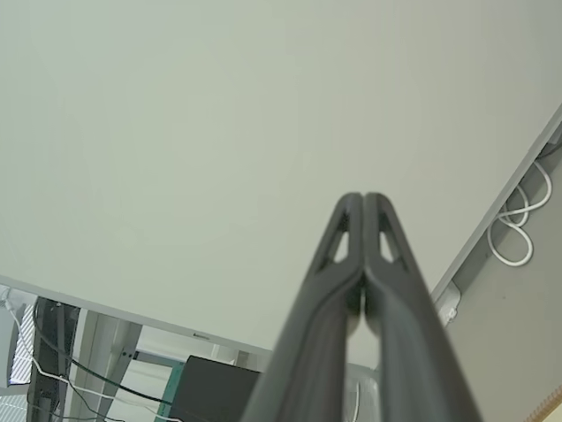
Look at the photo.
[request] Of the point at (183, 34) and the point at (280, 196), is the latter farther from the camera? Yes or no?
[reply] yes
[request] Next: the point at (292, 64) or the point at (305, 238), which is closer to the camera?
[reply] the point at (292, 64)
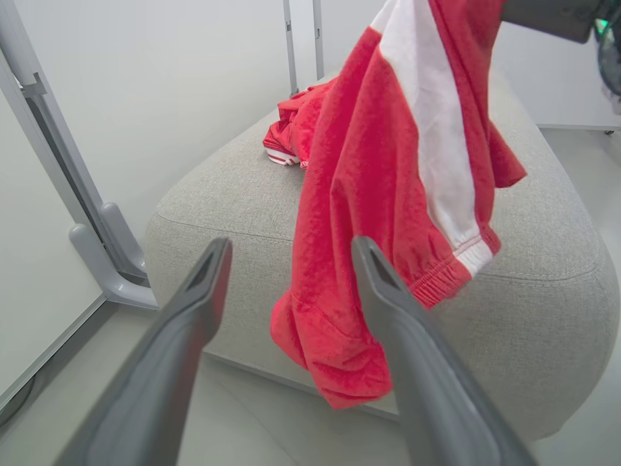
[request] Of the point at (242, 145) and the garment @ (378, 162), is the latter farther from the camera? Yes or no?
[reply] no
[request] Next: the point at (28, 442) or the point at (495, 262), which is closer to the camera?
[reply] the point at (495, 262)
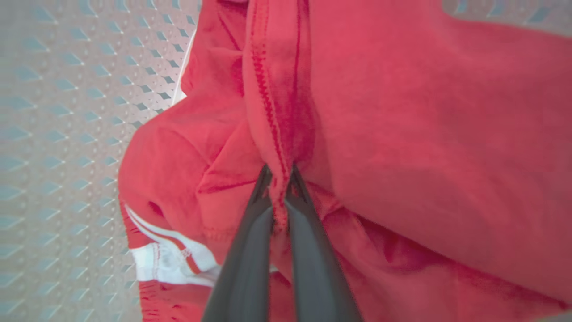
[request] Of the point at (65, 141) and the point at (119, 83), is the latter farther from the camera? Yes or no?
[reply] yes
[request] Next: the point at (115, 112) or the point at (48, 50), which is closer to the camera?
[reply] the point at (48, 50)
